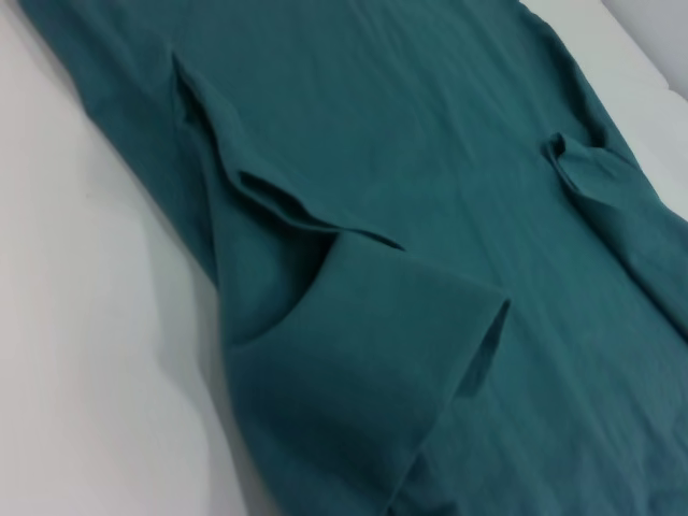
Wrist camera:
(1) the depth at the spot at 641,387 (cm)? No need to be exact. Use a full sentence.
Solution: The depth of the spot at 641,387 is 35 cm.
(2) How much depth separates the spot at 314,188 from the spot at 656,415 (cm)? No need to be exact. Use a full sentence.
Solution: The depth offset of the spot at 656,415 relative to the spot at 314,188 is 5 cm.
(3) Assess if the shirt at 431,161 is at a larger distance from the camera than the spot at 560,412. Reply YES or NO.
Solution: YES
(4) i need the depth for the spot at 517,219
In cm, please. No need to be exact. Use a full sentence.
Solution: The estimated depth of the spot at 517,219 from the camera is 38 cm.
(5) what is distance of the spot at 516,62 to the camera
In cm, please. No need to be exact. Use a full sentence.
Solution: From the viewpoint of this photo, the spot at 516,62 is 53 cm away.
